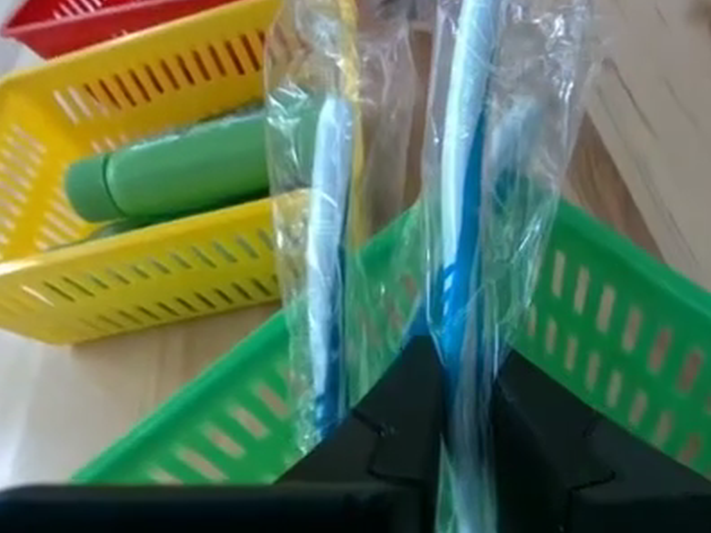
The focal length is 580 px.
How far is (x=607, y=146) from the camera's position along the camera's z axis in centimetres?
21.1

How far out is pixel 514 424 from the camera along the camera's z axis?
73mm

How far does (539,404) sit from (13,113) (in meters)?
0.255

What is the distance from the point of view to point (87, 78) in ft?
0.829

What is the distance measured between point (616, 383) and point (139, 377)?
166 mm

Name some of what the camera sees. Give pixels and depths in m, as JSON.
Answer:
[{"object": "toothbrush", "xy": [460, 218], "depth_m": 0.098}]

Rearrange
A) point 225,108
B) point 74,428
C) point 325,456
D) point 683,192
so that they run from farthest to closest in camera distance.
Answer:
point 225,108 → point 74,428 → point 683,192 → point 325,456

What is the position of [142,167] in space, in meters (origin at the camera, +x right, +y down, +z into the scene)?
(-0.071, -0.033, 0.202)

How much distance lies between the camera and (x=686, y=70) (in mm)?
220

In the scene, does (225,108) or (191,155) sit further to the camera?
(225,108)

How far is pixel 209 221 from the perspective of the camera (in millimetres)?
170

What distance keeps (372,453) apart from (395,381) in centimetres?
2.1

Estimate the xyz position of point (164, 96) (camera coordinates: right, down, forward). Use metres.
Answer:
(-0.081, -0.073, 0.258)

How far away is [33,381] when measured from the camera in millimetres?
237

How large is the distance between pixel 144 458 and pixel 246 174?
0.309 ft

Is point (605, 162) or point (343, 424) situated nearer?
point (343, 424)

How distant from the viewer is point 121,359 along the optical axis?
0.749 ft

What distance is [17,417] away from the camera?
0.229m
